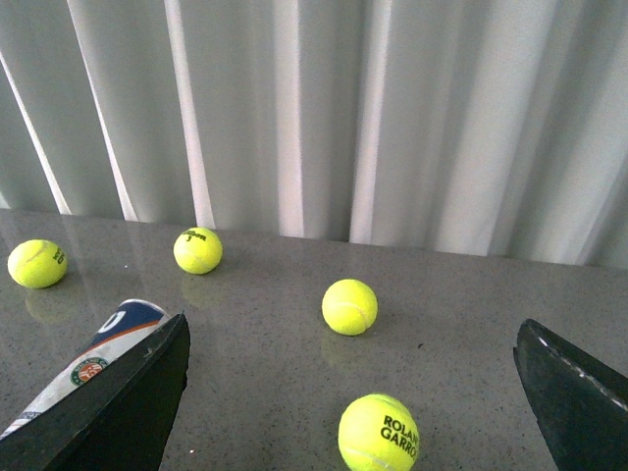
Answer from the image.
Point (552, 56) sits 51.9 centimeters from the camera.
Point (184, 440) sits 36.6 centimeters from the camera.
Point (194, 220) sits 75.2 centimeters from the camera.
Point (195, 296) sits 55.0 centimeters from the camera.
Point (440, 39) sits 52.6 centimeters from the camera.
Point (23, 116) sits 64.4 centimeters from the camera.
